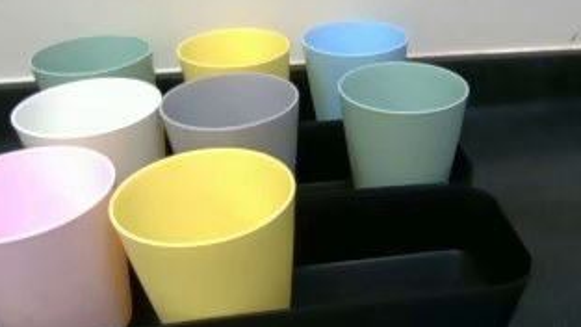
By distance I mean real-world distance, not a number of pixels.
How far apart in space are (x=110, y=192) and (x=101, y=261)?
30 mm

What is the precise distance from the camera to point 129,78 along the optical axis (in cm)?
42.0

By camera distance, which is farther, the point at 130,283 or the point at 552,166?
the point at 552,166

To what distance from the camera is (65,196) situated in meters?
0.303

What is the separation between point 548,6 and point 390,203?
0.873 feet

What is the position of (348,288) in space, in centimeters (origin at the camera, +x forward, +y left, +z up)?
(33.0, -3.3, -6.9)

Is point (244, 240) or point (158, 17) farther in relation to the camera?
point (158, 17)

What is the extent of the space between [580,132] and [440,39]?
0.459 feet

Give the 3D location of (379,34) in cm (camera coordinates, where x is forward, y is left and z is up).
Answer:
(45.8, -6.9, 9.8)

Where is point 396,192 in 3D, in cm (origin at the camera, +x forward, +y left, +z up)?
(33.0, -6.0, -1.6)

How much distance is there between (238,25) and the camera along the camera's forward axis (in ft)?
1.621

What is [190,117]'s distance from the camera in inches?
14.90

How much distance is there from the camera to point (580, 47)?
0.504 metres

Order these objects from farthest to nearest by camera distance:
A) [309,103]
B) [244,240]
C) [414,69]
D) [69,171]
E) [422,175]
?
[309,103]
[414,69]
[422,175]
[69,171]
[244,240]

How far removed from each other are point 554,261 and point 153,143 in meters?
0.240

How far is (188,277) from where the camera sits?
0.821 feet

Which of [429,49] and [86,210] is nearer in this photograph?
[86,210]

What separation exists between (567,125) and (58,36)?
413 mm

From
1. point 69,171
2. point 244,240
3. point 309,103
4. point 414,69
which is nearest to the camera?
point 244,240

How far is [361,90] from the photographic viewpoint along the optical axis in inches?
15.10

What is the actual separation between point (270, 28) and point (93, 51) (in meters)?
0.130

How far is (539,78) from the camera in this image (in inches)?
20.07

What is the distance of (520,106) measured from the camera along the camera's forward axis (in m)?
0.516
